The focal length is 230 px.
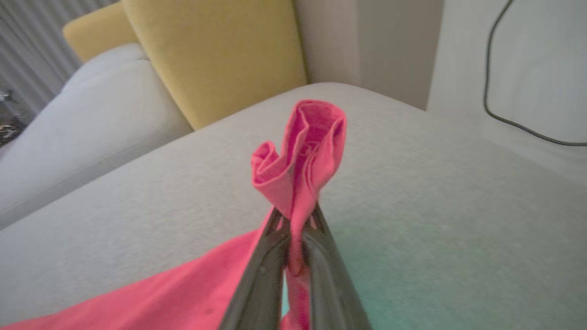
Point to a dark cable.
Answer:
(504, 120)

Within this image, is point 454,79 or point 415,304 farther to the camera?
point 454,79

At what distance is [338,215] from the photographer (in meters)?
0.187

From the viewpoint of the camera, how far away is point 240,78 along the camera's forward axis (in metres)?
0.481

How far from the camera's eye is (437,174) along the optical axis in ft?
0.639

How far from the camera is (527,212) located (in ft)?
0.506

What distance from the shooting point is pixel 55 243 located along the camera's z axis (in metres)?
0.230

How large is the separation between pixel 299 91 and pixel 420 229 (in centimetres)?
29.1

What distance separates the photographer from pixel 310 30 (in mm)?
483

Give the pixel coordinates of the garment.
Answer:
(302, 146)

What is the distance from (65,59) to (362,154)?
12.447ft

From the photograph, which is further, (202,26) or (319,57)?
(319,57)

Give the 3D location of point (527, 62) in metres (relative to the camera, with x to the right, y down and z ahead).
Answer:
(0.410, -0.214, 0.374)

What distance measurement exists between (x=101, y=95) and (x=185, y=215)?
73.3 cm

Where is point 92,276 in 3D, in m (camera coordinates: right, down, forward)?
(-0.175, 0.081, 0.190)

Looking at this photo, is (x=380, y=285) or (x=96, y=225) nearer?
(x=380, y=285)

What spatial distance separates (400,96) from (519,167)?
1.356 feet

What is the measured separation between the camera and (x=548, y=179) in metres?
0.166

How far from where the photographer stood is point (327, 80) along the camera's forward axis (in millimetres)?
527
